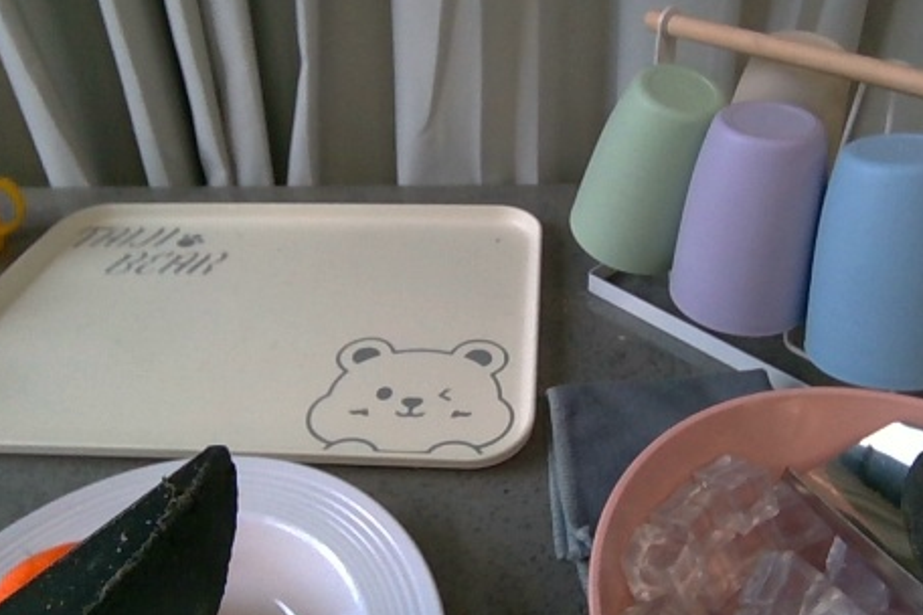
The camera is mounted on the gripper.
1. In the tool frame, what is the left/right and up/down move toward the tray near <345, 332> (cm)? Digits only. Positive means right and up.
(-11.1, -21.2)
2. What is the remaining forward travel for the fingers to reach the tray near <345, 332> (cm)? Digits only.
35.9
